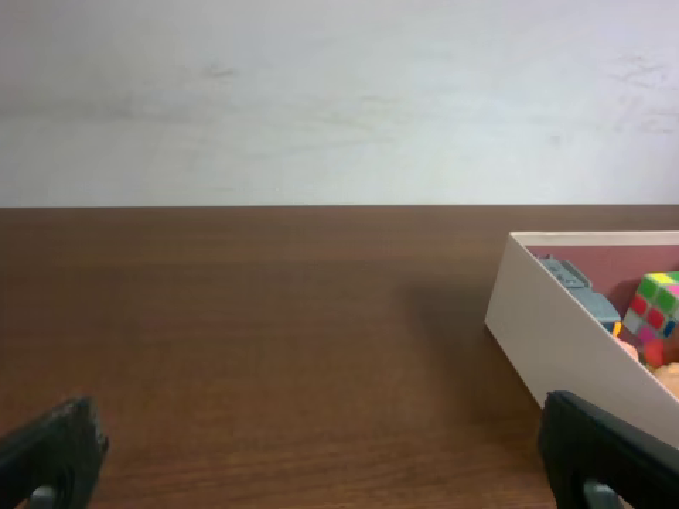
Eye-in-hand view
I'd like the distance from the camera to the pale off-white wall at pixel (297,99). [centimeters]
Answer:
Around 57.7 cm.
The pale off-white wall at pixel (297,99) to the surface at (169,88), how far, in centimeters?
Answer:
Around 15.6 cm.
The surface at (180,132) vs the surface at (343,345): is the first one farther from the camera? True or false?
Answer:
True.
